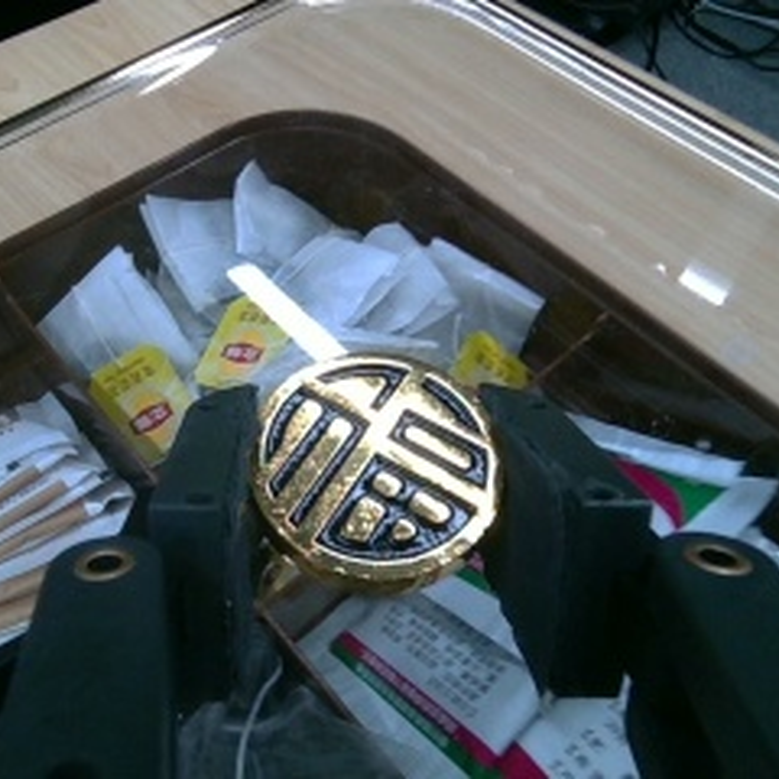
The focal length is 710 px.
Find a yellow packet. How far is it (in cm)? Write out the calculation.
Location: (251, 339)
Endpoints: (200, 382), (266, 315)
Size in the image = √((266 - 200)² + (382 - 315)²) = 94 px
Physical size ≈ 2.7 cm
Distance = focal length × physical size / size in the image = 710 × 2.7 / 94 = 20.4 cm
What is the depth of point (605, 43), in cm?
146.6
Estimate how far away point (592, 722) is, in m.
0.145
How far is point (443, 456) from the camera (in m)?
0.085
